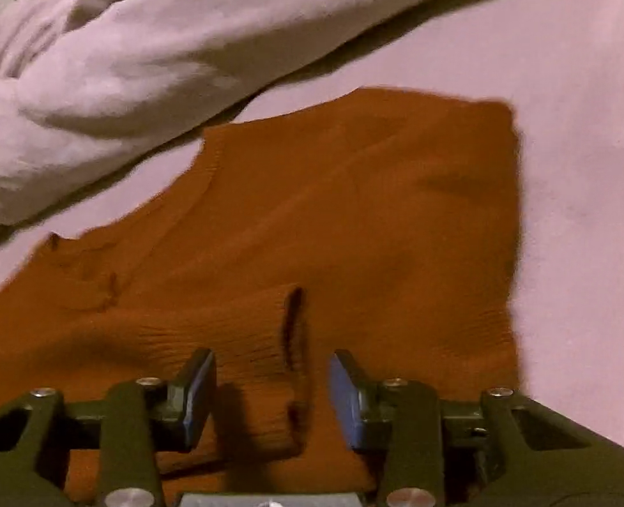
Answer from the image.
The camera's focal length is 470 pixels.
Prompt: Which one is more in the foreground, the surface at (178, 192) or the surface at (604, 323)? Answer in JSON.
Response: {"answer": "surface at (604, 323)"}

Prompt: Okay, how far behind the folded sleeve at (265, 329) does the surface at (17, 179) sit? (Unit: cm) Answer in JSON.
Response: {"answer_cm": 24.7}

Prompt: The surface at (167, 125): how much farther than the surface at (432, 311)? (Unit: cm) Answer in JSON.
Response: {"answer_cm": 21.0}

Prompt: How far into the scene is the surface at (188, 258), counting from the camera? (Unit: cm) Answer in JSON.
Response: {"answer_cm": 24.9}

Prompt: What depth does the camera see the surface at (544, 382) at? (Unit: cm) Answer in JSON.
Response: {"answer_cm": 13.9}

